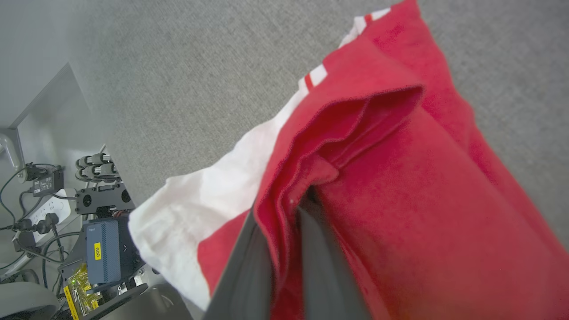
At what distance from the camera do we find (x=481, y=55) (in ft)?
0.328

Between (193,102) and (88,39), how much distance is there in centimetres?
14.4

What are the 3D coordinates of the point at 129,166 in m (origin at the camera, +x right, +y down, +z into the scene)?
(-0.115, 0.007, 0.161)

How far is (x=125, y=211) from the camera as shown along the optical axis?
1.328 feet

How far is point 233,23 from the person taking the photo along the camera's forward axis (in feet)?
0.462

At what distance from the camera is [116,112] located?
17.2cm

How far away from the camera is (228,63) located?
0.456ft

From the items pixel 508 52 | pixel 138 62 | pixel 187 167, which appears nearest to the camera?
pixel 508 52

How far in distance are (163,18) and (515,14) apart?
21.6 cm

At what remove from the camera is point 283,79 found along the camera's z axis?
0.413 feet

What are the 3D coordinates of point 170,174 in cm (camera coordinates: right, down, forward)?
(-7.7, 1.1, 14.9)

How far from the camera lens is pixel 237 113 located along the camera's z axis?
0.439 feet

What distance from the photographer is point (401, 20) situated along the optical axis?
0.092 m

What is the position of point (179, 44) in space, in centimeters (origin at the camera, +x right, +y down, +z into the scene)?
(-7.4, -8.1, 15.4)

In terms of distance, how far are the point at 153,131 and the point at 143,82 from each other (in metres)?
0.041

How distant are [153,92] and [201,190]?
0.092 metres

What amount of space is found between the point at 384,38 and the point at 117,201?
0.486 meters

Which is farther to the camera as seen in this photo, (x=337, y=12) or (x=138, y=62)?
(x=138, y=62)

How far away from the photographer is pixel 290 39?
12.8cm

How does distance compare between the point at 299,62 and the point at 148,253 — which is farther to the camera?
the point at 299,62

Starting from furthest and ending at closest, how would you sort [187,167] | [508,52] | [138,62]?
[138,62] → [187,167] → [508,52]

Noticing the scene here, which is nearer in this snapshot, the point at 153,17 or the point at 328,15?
the point at 328,15

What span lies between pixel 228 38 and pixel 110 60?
0.382ft
